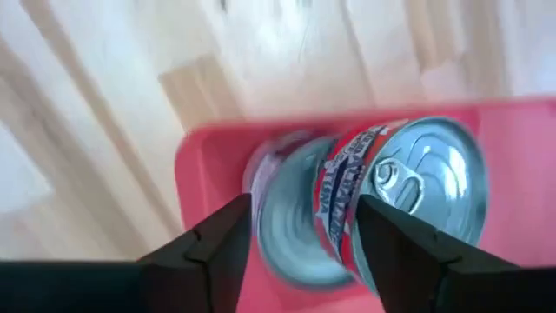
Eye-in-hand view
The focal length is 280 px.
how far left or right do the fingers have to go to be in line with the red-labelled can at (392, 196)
3.8 cm to the right

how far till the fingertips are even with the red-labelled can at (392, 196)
1.1 cm

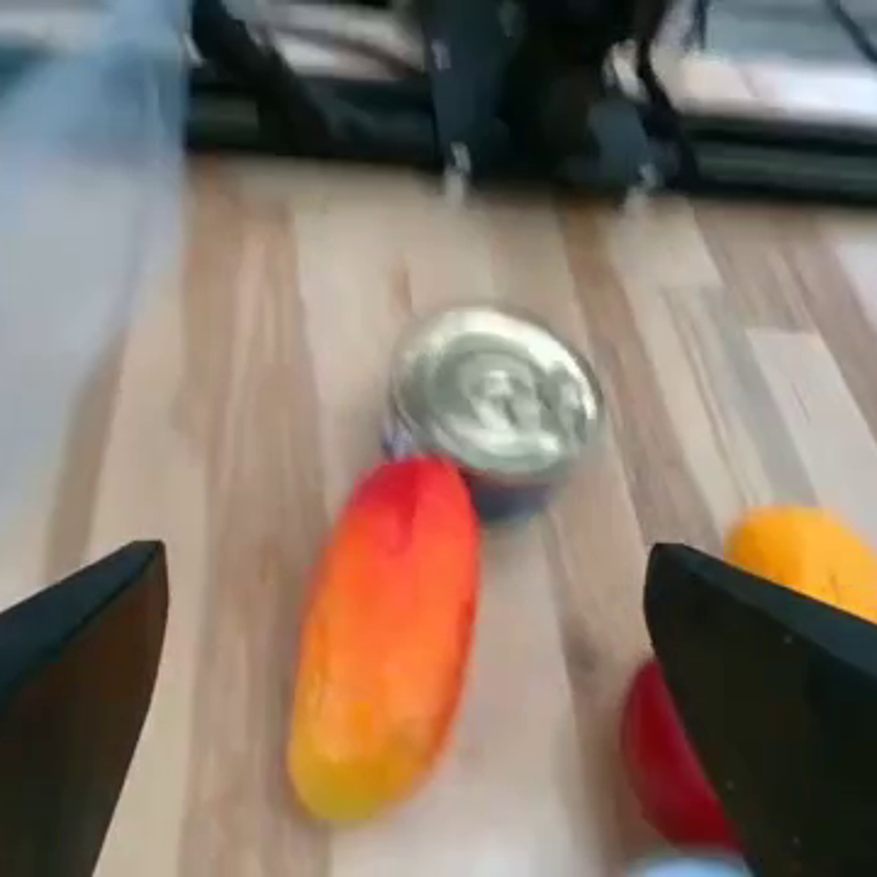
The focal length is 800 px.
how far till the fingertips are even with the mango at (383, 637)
10.5 cm

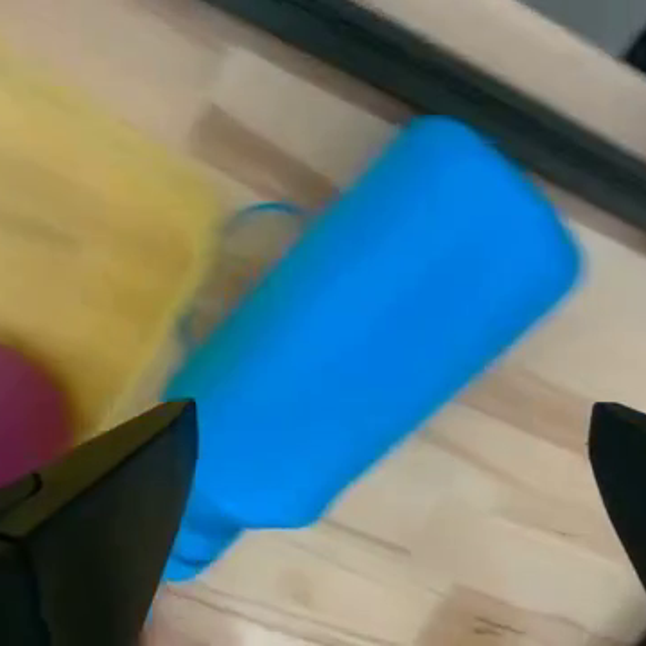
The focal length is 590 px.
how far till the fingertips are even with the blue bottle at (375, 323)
6.8 cm

